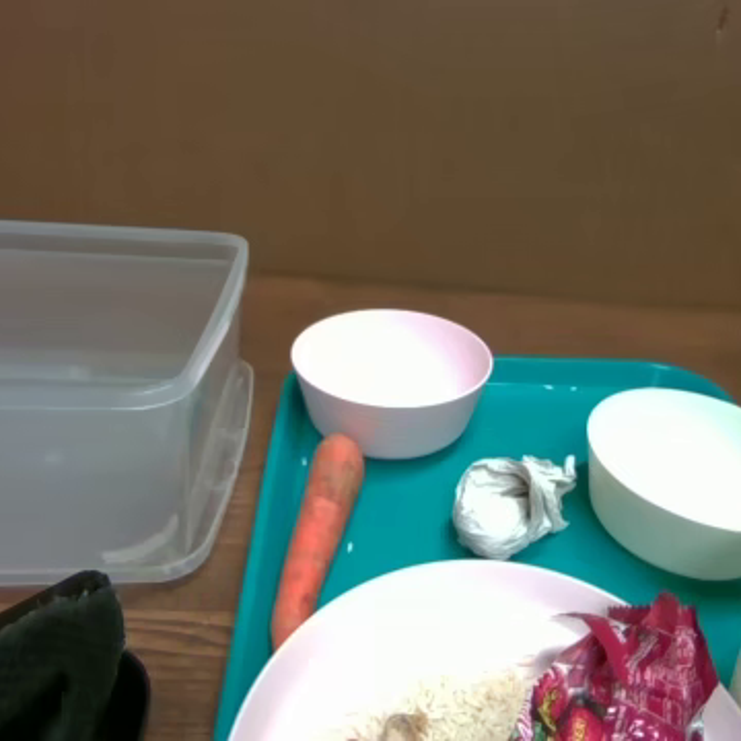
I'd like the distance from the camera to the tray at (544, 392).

approx. 46.5 cm

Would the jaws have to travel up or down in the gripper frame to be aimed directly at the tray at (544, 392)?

down

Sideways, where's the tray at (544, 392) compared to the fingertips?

right 7.1 cm

